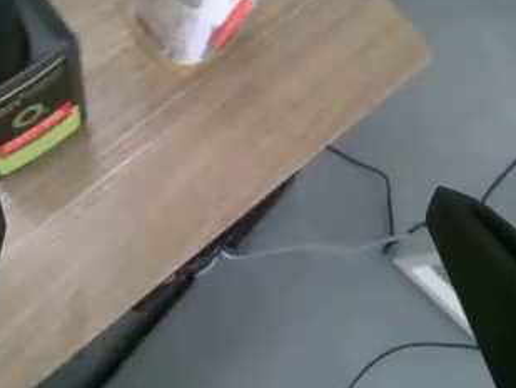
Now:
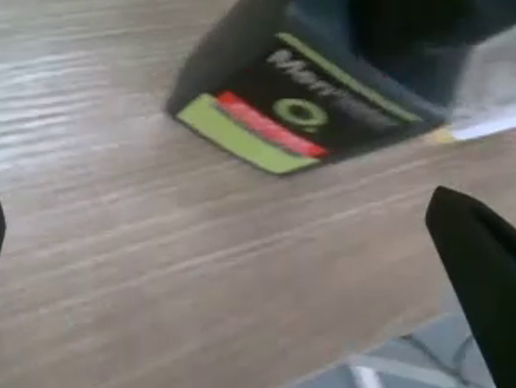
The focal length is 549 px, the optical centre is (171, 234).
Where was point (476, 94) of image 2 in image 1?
[171, 28]
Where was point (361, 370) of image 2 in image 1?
[414, 270]
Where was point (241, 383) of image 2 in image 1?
[87, 322]
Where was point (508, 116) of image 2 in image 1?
[198, 34]
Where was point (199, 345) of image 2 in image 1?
[42, 305]
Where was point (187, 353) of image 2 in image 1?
[34, 314]
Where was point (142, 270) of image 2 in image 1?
out of view
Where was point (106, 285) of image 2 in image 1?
out of view
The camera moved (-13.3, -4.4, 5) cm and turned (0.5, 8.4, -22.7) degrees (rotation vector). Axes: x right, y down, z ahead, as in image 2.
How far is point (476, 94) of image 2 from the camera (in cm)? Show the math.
Same point in image 1: (171, 28)
Lens distortion: small
Corrected for the turn = (171, 28) rotated by (-0.5, -8.4, 22.7) degrees = (171, 34)
Parallax in x = 171 − 476 = -305 px
Pixels from centre = 171 − 171 = 0 px
Depth = (focal length × move right − pixels from centre × move ahead) / parallax = (549 × (-13.3) − 0 × 5) / (-305) = (-7301.7 − 0) / (-305) = -7301.7 / (-305) = 23.9 cm
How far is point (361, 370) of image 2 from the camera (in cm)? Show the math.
Same point in image 1: (414, 270)
Lens distortion: small
Corrected for the turn = (414, 270) rotated by (-0.5, -8.4, 22.7) degrees = (294, 344)
Parallax in x = 294 − 361 = -67 px
Pixels from centre = 294 − 171 = 123 px
Depth = (focal length × move right − pixels from centre × move ahead) / parallax = (549 × (-13.3) − 123 × 5) / (-67) = (-7301.7 − 615) / (-67) = -7916.7 / (-67) = 118.2 cm
